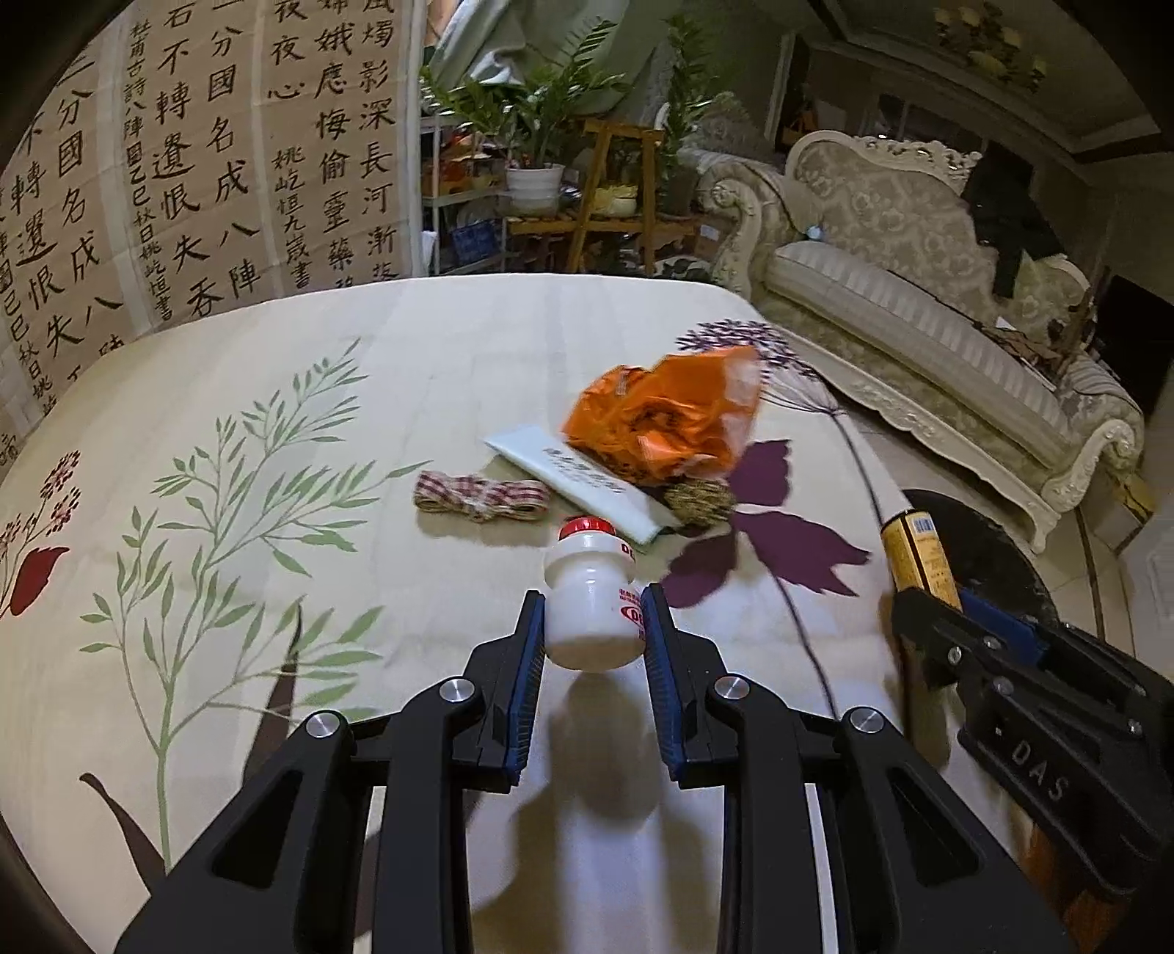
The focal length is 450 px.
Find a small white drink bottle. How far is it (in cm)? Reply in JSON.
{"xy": [591, 606], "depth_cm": 10.5}
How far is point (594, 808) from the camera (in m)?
0.111
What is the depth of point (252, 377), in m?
0.237
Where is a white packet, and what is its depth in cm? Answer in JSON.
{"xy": [588, 485], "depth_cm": 17.9}
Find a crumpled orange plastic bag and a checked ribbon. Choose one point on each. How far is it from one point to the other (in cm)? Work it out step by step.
Crumpled orange plastic bag: pixel (665, 419), depth ≈ 17.8 cm
Checked ribbon: pixel (481, 496), depth ≈ 17.3 cm
Offset across the image ≈ 7.9 cm
Depth offset = 17.8 − 17.3 = 0.5 cm
Straight-line distance = √(offset across the image² + depth offset²) = √(7.9² + 0.5²) = 7.9 cm
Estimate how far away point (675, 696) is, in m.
0.077
